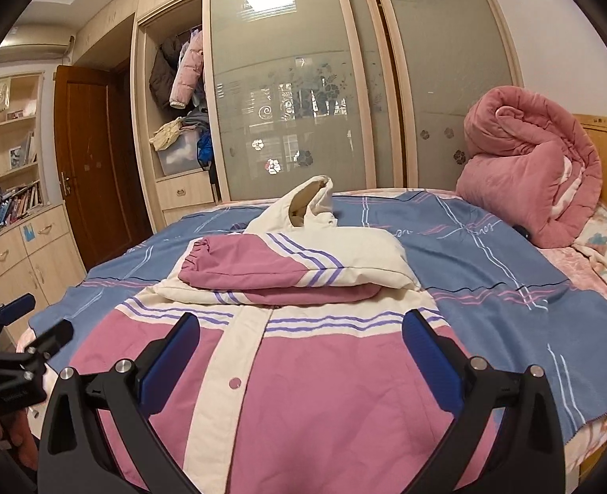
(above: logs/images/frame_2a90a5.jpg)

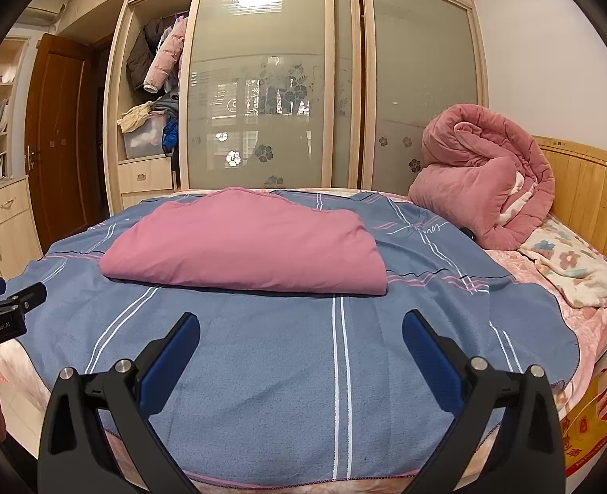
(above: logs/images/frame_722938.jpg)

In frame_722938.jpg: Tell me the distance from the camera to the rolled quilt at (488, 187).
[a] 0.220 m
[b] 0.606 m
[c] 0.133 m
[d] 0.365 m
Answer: b
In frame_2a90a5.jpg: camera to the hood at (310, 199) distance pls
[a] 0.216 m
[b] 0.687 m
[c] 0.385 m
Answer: b
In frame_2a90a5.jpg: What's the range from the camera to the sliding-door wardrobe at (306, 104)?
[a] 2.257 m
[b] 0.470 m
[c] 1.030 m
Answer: c
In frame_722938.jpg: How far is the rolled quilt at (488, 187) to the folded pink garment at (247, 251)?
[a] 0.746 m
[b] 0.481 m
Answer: a
